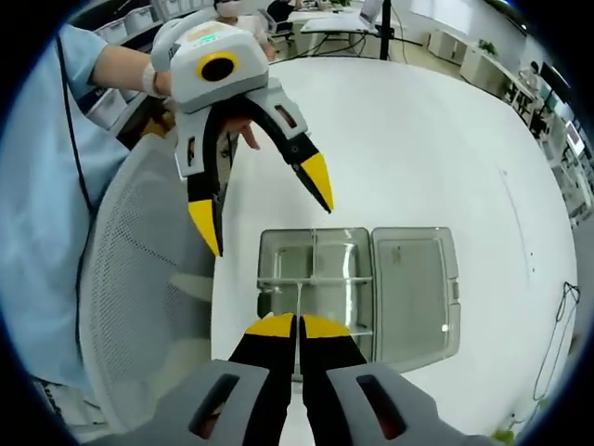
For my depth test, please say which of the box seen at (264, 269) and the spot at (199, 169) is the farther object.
the box seen at (264, 269)
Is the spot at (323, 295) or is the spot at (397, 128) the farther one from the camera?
the spot at (397, 128)
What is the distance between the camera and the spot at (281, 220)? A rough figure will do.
about 26 centimeters
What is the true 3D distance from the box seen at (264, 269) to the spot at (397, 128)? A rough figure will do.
about 34 centimeters
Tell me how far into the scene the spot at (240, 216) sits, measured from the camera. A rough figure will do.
about 27 centimeters
